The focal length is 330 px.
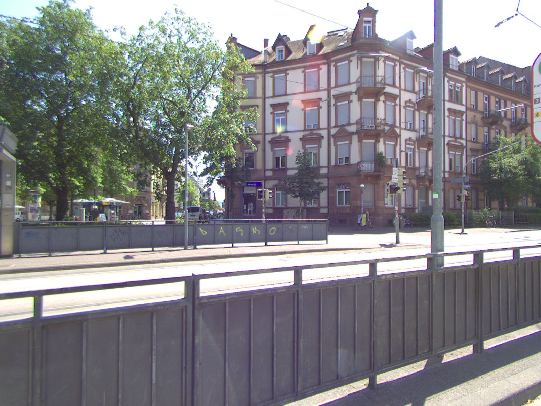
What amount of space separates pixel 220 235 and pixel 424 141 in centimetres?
2868

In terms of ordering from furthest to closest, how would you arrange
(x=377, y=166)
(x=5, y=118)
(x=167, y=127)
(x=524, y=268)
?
(x=377, y=166), (x=167, y=127), (x=5, y=118), (x=524, y=268)

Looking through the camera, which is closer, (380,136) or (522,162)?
(380,136)

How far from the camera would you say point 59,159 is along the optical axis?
2024cm

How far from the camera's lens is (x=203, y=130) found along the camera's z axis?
18.5 meters

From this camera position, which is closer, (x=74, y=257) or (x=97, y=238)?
(x=74, y=257)

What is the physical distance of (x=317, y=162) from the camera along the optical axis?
1271 inches

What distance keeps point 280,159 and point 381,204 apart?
13.0 meters

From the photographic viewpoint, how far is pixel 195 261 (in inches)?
370

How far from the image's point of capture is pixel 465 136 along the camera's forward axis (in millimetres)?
37333

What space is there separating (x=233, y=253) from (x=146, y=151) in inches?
417

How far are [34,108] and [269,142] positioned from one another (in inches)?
840

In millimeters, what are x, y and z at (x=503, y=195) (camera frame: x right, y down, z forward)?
(23593, -743, 33656)

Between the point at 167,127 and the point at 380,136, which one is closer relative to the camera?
the point at 167,127

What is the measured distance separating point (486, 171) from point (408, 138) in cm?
942

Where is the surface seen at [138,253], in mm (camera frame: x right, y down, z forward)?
(-3823, 1421, 9648)

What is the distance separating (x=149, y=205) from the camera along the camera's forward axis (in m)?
66.6

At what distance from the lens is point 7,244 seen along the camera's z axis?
9.23 m

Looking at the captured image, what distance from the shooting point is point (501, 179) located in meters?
35.2

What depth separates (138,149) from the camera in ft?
73.9

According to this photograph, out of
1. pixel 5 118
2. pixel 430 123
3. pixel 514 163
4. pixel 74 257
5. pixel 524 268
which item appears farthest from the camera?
pixel 514 163

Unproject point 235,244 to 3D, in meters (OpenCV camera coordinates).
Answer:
(-1.30, 1.47, 12.36)

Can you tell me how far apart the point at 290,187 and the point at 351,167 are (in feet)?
20.6
